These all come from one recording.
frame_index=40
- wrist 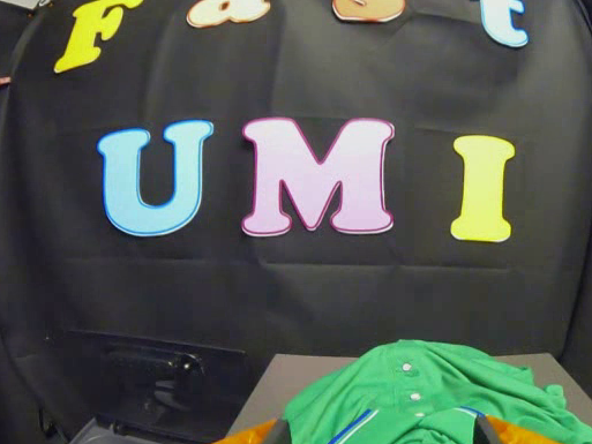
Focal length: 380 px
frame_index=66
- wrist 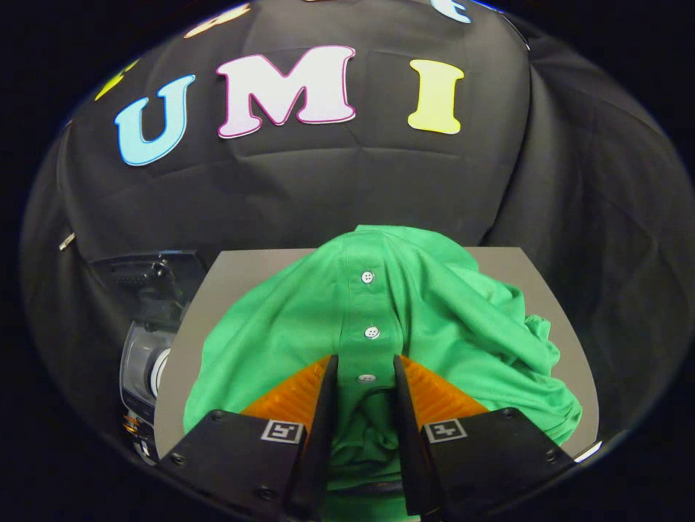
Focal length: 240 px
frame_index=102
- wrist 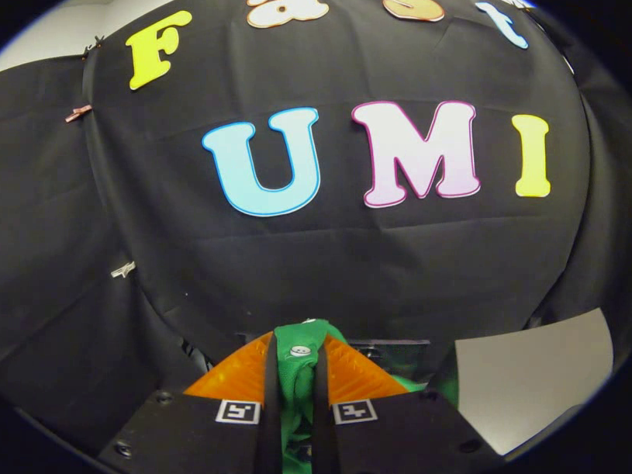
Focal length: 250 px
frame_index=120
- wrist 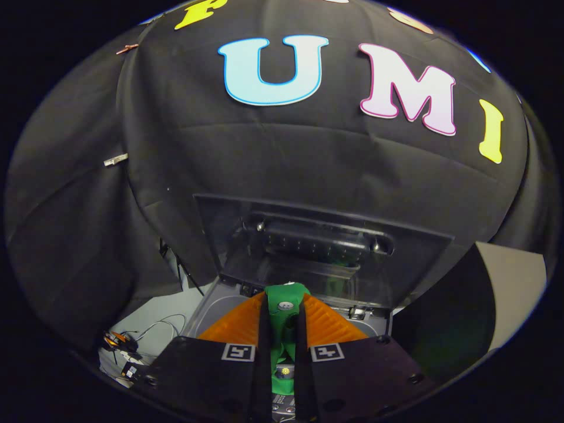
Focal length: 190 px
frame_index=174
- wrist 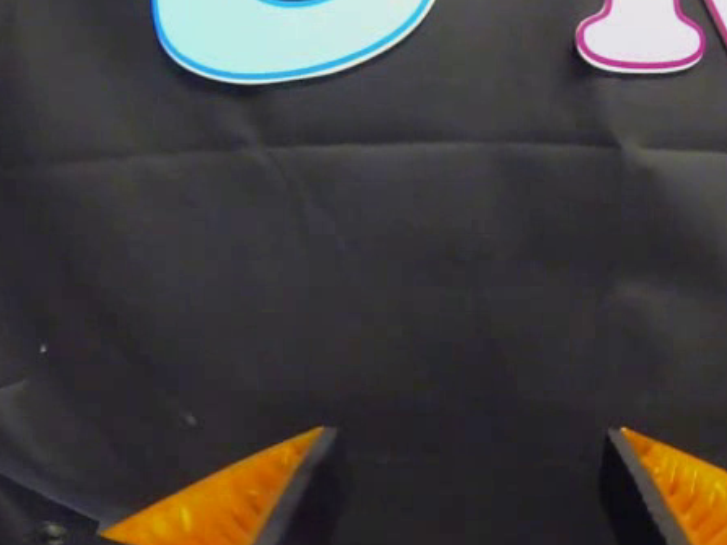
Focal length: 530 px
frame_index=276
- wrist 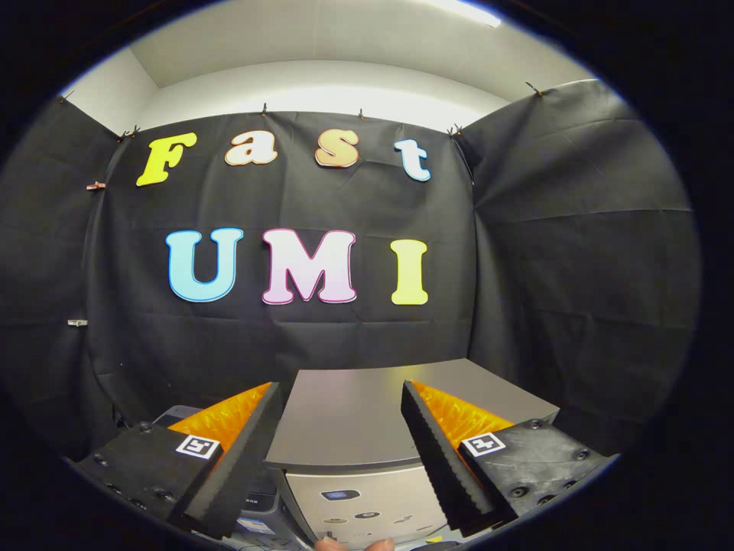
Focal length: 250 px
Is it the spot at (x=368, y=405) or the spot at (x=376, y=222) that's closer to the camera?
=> The spot at (x=368, y=405)
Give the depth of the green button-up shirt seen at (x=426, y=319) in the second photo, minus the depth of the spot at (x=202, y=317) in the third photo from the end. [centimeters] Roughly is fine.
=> -15 centimetres
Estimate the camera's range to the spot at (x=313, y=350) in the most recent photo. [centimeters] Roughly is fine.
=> About 87 centimetres
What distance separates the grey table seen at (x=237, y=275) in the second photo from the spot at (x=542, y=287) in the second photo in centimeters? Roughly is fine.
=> About 34 centimetres
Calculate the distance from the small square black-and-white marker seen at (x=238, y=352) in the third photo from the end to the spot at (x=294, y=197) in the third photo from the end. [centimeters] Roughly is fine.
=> About 60 centimetres
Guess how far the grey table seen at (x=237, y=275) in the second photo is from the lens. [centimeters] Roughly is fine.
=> About 24 centimetres
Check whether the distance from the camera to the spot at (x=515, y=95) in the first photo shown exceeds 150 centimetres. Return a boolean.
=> False
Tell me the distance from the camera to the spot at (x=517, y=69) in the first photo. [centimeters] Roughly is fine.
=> About 79 centimetres
